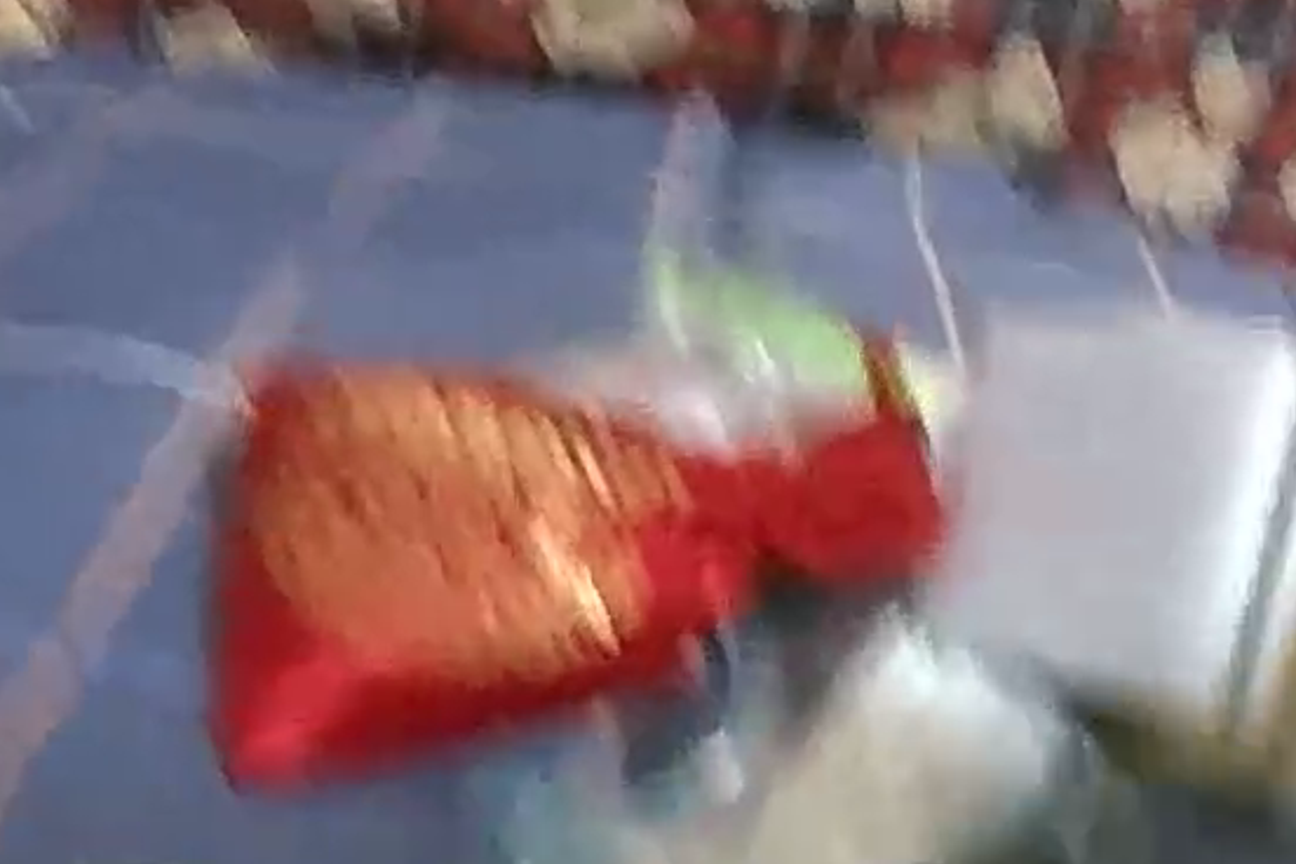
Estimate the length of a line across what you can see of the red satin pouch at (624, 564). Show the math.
Physical size ≈ 11.4 cm
Edge pixels: (214, 579), (927, 554)
Apparent size = √((927 − 214)² + (579 − 554)²) = 713 px
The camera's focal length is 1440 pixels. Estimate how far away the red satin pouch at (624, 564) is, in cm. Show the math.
Depth = focal length × physical size ÷ apparent size = 1440 × 11.4 ÷ 713 = 23.0 cm
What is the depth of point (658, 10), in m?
0.49
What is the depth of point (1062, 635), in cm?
19.5
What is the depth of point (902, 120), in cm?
51.1
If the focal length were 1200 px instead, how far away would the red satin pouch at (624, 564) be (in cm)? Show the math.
Depth = focal length × physical size ÷ apparent size = 1200 × 11.4 ÷ 713 = 19.2 cm
